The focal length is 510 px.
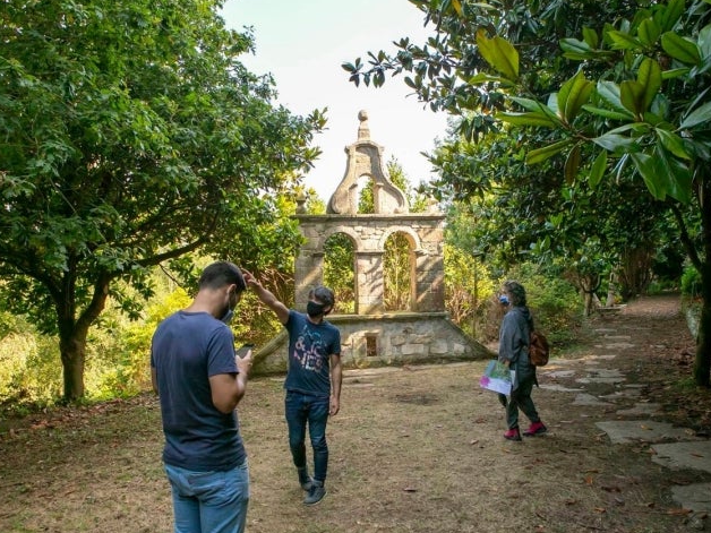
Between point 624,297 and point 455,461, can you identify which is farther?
point 624,297

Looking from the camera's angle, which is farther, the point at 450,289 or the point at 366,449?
the point at 450,289

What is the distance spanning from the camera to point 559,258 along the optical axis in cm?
779

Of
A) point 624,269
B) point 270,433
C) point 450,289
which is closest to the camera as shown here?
point 270,433

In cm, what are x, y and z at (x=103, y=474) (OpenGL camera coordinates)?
(-234, -193, -481)

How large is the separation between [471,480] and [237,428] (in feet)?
8.47

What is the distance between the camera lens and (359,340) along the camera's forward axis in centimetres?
1071

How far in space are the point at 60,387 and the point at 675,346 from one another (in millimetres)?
16545

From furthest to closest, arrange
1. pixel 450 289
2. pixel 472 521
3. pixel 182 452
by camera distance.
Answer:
pixel 450 289, pixel 472 521, pixel 182 452

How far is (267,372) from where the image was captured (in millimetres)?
10077

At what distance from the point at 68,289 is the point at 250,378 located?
3562 millimetres

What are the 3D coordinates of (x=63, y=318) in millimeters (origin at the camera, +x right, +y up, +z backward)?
(-4895, -875, -8697)

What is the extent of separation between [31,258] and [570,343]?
10.8 meters

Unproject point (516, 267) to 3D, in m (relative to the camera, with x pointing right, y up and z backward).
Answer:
(5.88, -0.04, -18.69)

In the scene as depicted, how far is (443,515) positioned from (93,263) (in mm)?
4500

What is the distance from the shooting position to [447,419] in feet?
20.4

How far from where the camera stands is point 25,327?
16.2 metres

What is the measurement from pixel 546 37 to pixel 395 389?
5.78 m

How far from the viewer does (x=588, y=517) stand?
11.1ft

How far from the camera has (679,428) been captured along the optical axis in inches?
200

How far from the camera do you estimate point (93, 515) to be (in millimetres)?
3887

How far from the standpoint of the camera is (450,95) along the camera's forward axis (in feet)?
14.8

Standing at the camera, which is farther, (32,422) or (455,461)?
(32,422)
